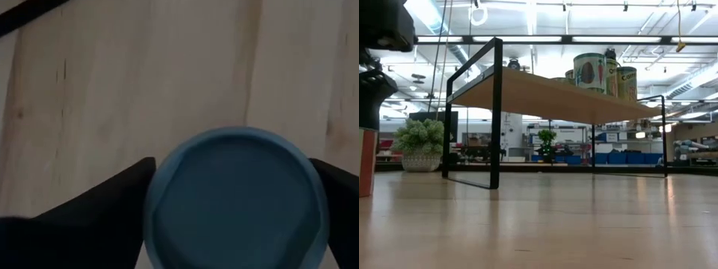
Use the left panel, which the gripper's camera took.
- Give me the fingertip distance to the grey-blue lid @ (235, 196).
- 1.7 centimeters
